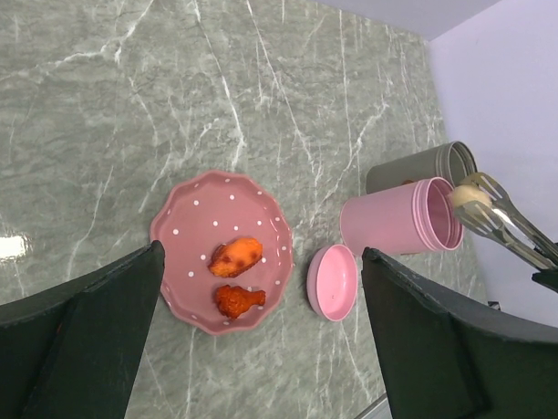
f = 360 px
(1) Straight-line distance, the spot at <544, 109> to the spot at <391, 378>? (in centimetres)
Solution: approximately 91.6 cm
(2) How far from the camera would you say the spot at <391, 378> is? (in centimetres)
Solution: approximately 11.0 cm
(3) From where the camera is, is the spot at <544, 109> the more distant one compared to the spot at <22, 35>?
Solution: yes
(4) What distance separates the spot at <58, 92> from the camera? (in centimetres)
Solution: approximately 36.4 cm
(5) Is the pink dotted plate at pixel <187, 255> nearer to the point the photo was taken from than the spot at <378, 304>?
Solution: no
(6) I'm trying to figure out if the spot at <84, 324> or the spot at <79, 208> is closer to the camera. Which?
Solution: the spot at <84, 324>
